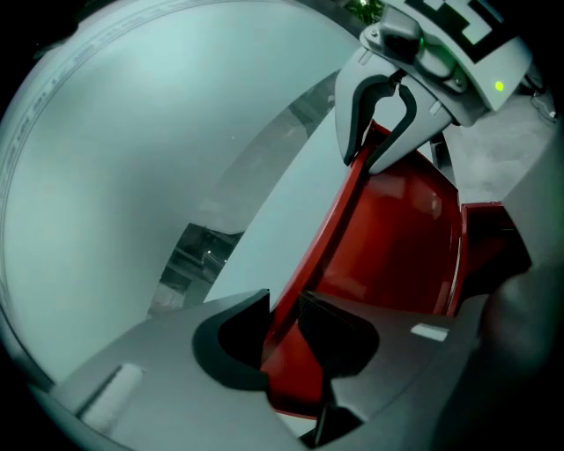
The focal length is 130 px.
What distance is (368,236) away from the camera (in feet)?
0.371

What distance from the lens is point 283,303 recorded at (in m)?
0.095

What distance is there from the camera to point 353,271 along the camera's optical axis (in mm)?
108

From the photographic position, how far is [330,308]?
2.58 inches

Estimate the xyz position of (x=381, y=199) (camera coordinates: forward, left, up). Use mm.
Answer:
(120, -105, 27)

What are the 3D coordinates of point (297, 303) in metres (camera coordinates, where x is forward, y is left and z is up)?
(0.097, -0.013, -0.063)

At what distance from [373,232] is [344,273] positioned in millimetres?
49

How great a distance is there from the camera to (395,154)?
8.7 centimetres

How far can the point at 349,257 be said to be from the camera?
11.0 cm

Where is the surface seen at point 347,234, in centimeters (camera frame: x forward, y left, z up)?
(11.3, -6.0, -0.9)

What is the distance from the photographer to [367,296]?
105 millimetres

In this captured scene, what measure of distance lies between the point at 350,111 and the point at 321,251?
0.124 m

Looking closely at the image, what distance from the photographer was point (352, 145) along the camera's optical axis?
0.108m

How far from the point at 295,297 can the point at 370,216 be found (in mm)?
103

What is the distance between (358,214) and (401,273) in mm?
82

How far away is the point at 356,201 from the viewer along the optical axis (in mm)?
119

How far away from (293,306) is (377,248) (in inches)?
3.70

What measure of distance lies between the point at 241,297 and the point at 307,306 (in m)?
0.046
